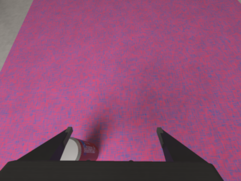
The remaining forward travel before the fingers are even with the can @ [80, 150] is 0.028 m.
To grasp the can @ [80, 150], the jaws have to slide left.
